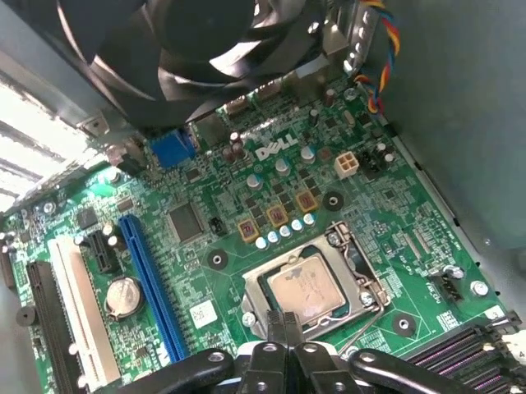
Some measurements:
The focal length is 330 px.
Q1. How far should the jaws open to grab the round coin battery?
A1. 22 millimetres.

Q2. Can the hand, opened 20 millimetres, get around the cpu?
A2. No.

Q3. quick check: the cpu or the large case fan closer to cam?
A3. The large case fan.

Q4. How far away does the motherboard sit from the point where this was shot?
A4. 197 millimetres.

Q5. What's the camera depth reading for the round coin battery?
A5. 182 millimetres.

